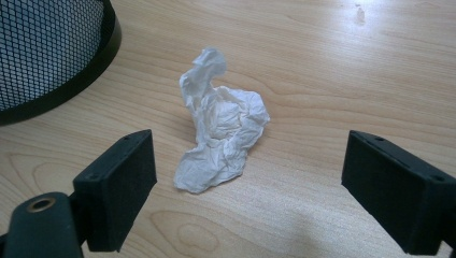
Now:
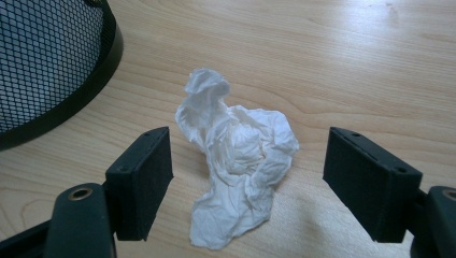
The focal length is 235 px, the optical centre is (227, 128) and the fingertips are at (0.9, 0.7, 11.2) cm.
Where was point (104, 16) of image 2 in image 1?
[105, 10]
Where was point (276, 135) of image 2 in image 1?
[251, 108]
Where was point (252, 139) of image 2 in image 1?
[232, 109]
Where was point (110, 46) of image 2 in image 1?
[109, 36]
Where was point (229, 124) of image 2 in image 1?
[216, 98]
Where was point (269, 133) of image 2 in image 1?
[246, 107]
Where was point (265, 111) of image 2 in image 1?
[243, 91]
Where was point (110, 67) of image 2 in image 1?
[109, 54]
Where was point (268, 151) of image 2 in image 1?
[244, 120]
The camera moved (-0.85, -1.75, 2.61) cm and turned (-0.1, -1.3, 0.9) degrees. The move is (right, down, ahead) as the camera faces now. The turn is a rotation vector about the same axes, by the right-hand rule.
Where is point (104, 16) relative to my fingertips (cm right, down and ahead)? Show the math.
Same point in image 1: (105, 10)
Lens distortion: small
With the camera's turn undone = (105, 10) rotated by (0.1, 1.3, -0.9) degrees = (110, 13)
Shift in x = 110 − 104 = 6 px, too small to triangulate
Depth ≈ 20.2 cm
Right of the camera ≈ -10.7 cm
Down from the camera ≈ -9.8 cm
From the fingertips = (right, down, depth) − fingertips = (-10.7, -9.8, 20.2) − (0.9, 0.7, 11.2) = (-11.6, -10.5, 9.0) cm
If I closed now, would that point be between the fingertips? no
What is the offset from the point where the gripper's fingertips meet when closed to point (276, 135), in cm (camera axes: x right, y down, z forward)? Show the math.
Same point in image 1: (251, 108)
Lens distortion: small
With the camera's turn undone = (251, 108) rotated by (0.1, 1.3, -0.9) degrees = (256, 107)
Shift in y = 107 − 135 = -28 px
Pixels from centre = 107 − 128 = -21 px
Depth = (focal length × move down − pixels from centre × move ahead) / shift = (235 × (-1.75) − (-21) × 2.61) / (-28) = (-411.25 − (-54.81)) / (-28) = -356.44 / (-28) = 12.7 cm
Right of the camera = (x − centre x) × depth / focal length = (276 − 227) × 12.7 / 235 = 2.6 cm
Down from the camera = (y − centre y) × depth / focal length = (135 − 128) × 12.7 / 235 = 0.4 cm
From the fingertips = (right, down, depth) − fingertips = (2.6, 0.4, 12.7) − (0.9, 0.7, 11.2) = (1.7, -0.3, 1.5) cm
If I closed now, would that point be between the fingertips? maybe
